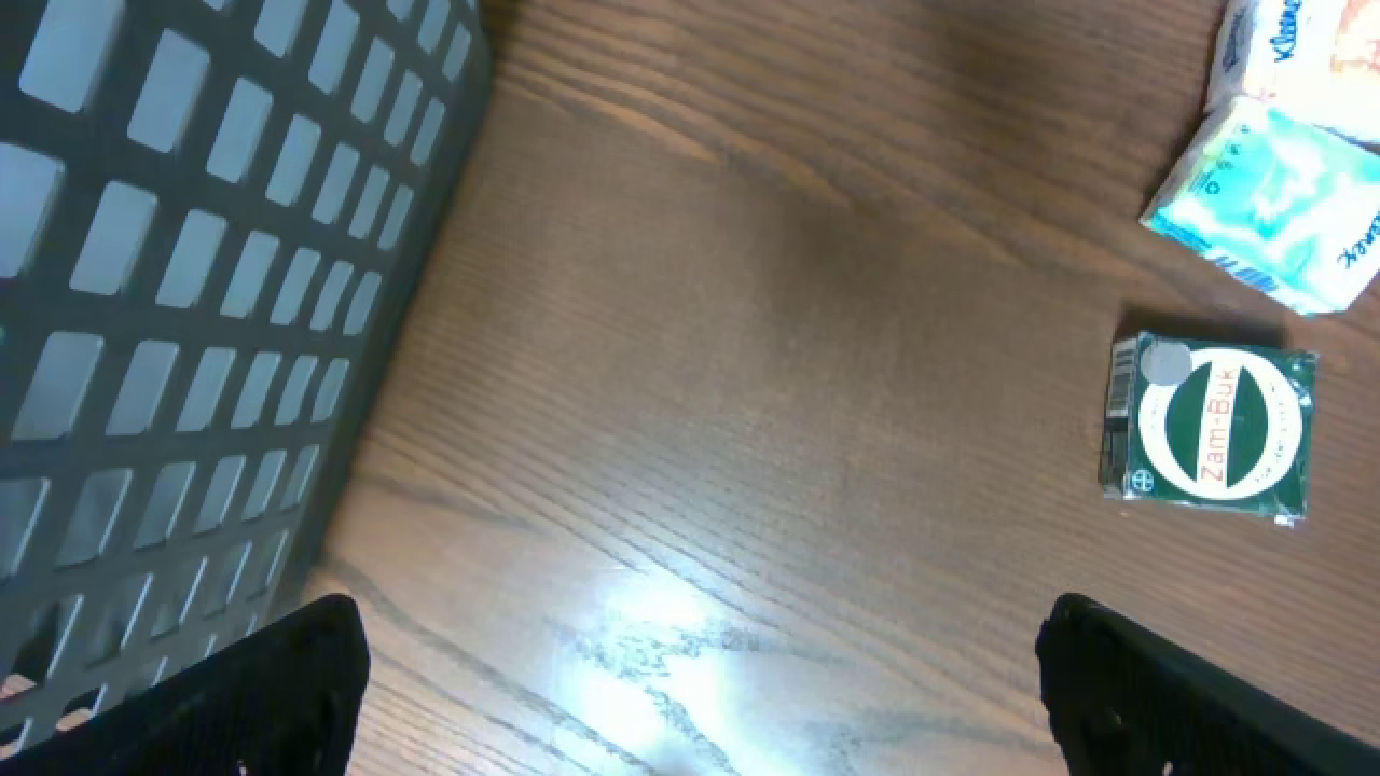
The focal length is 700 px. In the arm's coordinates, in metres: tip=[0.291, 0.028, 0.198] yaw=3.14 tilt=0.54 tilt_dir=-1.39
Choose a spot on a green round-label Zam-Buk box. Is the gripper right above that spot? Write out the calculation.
Green round-label Zam-Buk box: pixel (1210, 399)
Spot straight below the gripper: (742, 506)
Gap right in the picture ≈ 0.175 m
Gap up in the picture ≈ 0.044 m
Picture right, in the arm's axes = (cos(yaw), sin(yaw)) = (cos(3.14), sin(3.14)) = (-1.000, 0.002)
Picture up, in the arm's axes = (-sin(yaw), cos(yaw)) = (-0.002, -1.000)
Move = gap right × picture right + gap up × picture up = 0.175 × (-1.000, 0.002) + 0.044 × (-0.002, -1.000) = (-0.175, -0.044) m
Target = tip + move = (0.291, 0.028) + (-0.175, -0.044) = (0.116, -0.016) m
Length of the move = √((-0.175)² + (-0.044)²) = 0.180 m
Lined up (within 0.02 m)? 0.180 ≥ 0.02, so no
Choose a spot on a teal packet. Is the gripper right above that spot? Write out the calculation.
Teal packet: pixel (1266, 201)
Spot straight below the gripper: (742, 506)
Gap right in the picture ≈ 0.194 m
Gap up in the picture ≈ 0.117 m
Picture right, in the arm's axes = (cos(yaw), sin(yaw)) = (cos(3.14), sin(3.14)) = (-1.000, 0.002)
Picture up, in the arm's axes = (-sin(yaw), cos(yaw)) = (-0.002, -1.000)
Move = gap right × picture right + gap up × picture up = 0.194 × (-1.000, 0.002) + 0.117 × (-0.002, -1.000) = (-0.194, -0.117) m
Target = tip + move = (0.291, 0.028) + (-0.194, -0.117) = (0.097, -0.089) m
Length of the move = √((-0.194)² + (-0.117)²) = 0.227 m
Lined up (within 0.02 m)? 0.227 ≥ 0.02, so no
